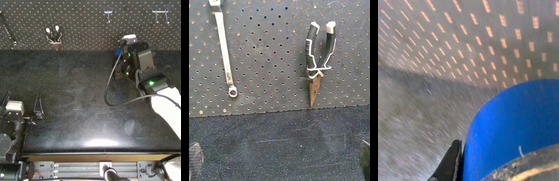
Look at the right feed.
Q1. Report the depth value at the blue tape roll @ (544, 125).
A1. 5.4 centimetres

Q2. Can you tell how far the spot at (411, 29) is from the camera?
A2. 19.3 centimetres

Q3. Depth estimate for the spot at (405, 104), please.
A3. 26.5 centimetres

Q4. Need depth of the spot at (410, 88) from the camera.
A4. 27.4 centimetres

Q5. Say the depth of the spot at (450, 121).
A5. 23.2 centimetres

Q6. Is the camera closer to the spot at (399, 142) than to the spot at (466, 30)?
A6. no

